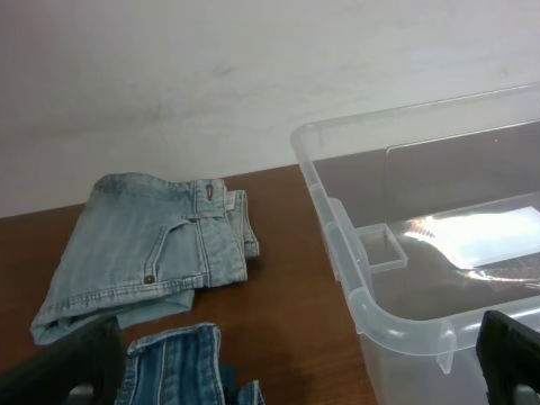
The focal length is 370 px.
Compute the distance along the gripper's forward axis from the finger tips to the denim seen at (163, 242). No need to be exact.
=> 26 cm
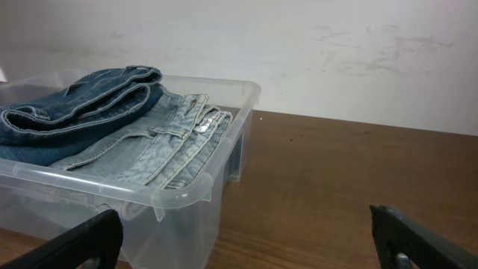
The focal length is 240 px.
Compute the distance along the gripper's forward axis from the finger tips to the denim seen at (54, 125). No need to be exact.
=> 15 cm
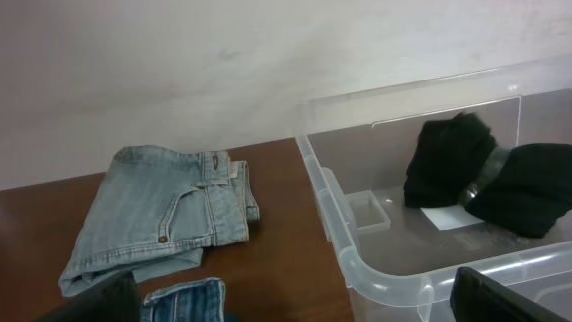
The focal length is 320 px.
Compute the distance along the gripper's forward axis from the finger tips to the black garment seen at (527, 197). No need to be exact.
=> 20 cm
